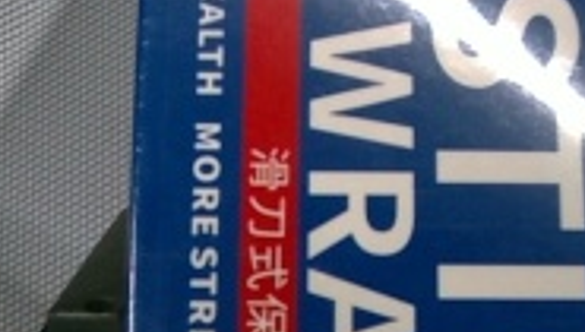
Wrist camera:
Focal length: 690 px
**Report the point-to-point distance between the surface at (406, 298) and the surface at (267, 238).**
15 millimeters

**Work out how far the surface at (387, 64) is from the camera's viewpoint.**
70 millimeters

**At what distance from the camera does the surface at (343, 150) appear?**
69 millimeters

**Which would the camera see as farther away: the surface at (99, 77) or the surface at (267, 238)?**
the surface at (99, 77)

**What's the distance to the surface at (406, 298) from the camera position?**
66 millimeters

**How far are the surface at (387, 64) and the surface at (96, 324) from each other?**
40 millimeters

